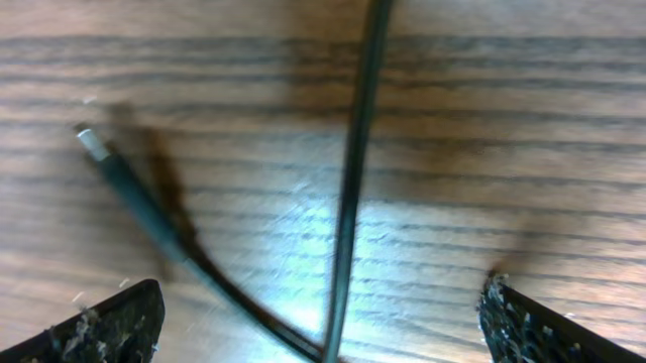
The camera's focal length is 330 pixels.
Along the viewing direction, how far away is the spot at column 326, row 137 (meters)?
Close to 0.075 meters.
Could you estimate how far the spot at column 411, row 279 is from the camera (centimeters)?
9.3 centimeters from the camera.
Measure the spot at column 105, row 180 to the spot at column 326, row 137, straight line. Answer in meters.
The distance is about 0.059 meters.
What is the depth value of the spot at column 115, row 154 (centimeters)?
8.1 centimeters from the camera.
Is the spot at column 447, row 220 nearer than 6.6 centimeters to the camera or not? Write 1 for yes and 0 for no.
0
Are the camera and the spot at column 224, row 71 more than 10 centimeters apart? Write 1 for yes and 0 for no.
0
